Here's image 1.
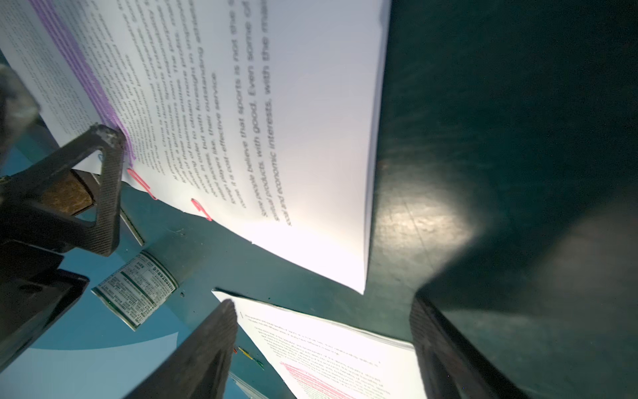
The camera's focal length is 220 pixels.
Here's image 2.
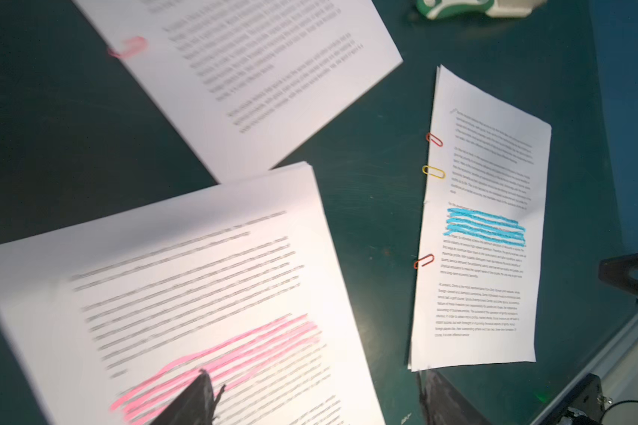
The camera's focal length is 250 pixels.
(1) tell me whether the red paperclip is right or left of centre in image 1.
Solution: left
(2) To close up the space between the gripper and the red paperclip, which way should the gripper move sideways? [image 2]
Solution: left
